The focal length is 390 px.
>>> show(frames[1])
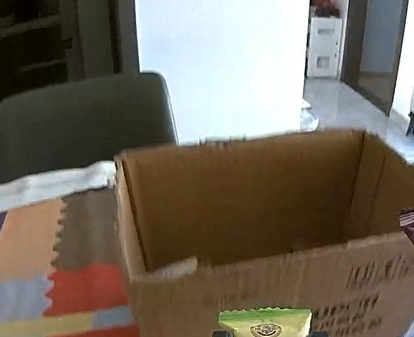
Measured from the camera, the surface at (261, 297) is 22cm away.
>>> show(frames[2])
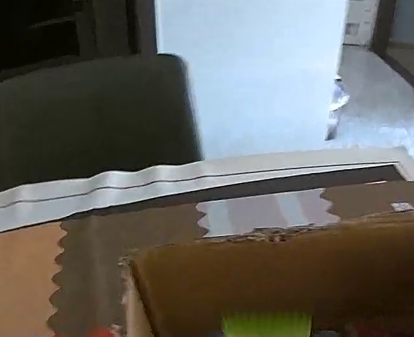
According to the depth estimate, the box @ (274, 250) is 22cm from the camera.
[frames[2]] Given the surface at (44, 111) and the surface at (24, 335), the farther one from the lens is the surface at (44, 111).
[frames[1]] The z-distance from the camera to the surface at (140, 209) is 35cm.
